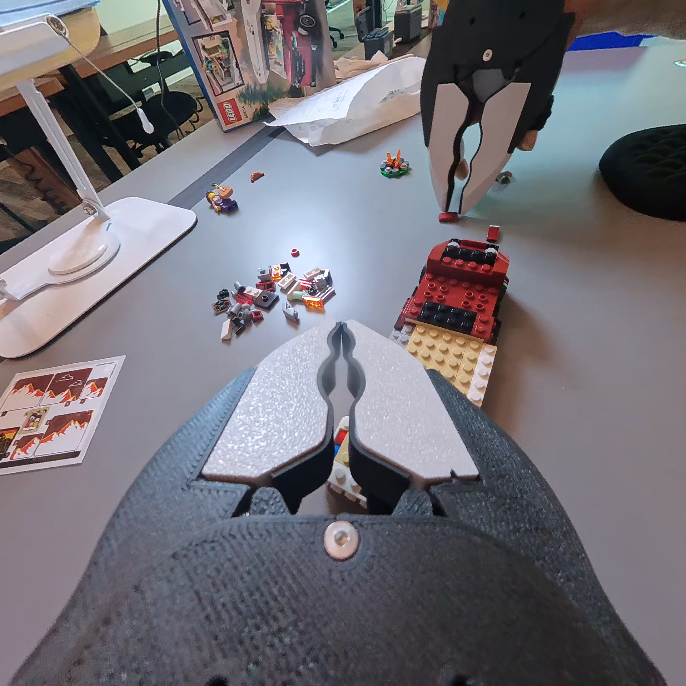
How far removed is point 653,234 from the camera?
22.2 cm

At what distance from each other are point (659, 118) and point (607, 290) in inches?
11.17

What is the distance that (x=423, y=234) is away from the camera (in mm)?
263

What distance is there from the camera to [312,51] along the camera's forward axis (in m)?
0.471

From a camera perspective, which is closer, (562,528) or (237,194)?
(562,528)

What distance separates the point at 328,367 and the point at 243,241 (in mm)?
251

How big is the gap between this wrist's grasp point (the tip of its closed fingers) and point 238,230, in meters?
0.235

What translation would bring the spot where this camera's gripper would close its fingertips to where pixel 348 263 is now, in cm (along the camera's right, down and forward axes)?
(0.5, -6.3, 11.3)

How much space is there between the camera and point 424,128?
23.9cm

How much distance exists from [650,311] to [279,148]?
456mm

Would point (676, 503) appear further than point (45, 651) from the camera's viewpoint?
Yes

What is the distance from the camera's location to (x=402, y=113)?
0.406 metres

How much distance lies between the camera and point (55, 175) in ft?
4.034

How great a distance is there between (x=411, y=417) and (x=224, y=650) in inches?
2.24

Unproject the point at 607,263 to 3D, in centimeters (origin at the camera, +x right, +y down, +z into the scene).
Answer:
(19.6, -5.9, 21.3)

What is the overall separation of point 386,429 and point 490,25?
274mm

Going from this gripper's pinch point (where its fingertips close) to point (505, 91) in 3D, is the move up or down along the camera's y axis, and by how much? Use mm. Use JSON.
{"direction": "up", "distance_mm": 170}

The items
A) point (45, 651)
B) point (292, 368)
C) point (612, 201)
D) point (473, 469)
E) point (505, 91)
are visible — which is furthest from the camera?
point (612, 201)

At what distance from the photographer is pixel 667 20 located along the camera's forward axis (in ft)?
0.702

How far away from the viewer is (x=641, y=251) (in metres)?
0.214

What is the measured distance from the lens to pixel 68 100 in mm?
1222

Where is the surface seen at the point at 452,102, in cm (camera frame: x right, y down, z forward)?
(8.5, -18.5, 22.2)

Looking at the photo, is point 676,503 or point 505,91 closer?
point 676,503

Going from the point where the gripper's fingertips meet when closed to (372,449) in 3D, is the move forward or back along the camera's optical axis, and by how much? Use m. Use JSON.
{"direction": "back", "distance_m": 0.075}

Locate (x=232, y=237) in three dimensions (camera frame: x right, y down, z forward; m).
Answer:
(-0.119, -0.114, 0.308)

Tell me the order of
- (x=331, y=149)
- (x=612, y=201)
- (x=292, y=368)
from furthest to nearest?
(x=331, y=149) → (x=612, y=201) → (x=292, y=368)

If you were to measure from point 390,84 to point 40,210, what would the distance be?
3.060 meters
